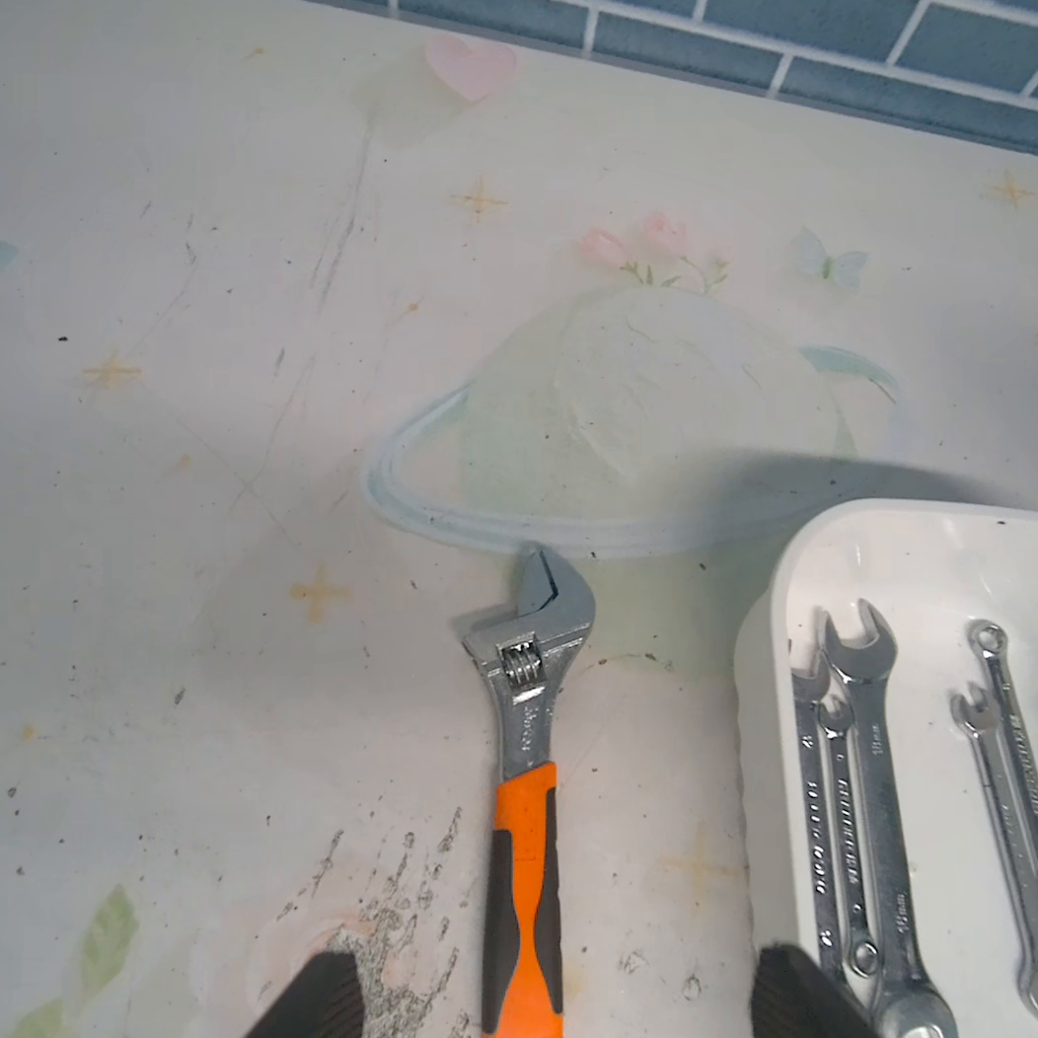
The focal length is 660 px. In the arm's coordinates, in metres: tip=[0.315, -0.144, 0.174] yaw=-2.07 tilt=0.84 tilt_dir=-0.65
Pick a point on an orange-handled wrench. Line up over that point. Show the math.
Orange-handled wrench: pixel (524, 869)
Spot straight below the gripper: (485, 886)
Gap right in the picture ≈ 0.013 m
Gap up in the picture ≈ 0.005 m
Picture right, in the arm's axes = (cos(yaw), sin(yaw)) = (cos(-2.07), sin(-2.07)) = (-0.479, -0.878)
Picture up, in the arm's axes = (-sin(yaw), cos(yaw)) = (0.878, -0.479)
Move = gap right × picture right + gap up × picture up = 0.013 × (-0.479, -0.878) + 0.005 × (0.878, -0.479) = (-0.002, -0.014) m
Goal = tip + move = (0.315, -0.144) + (-0.002, -0.014) = (0.313, -0.158) m
Distance to move = √((-0.002)² + (-0.014)²) = 0.014 m
Lined up to begin with (within 0.02 m)? 0.014 < 0.02, so yes
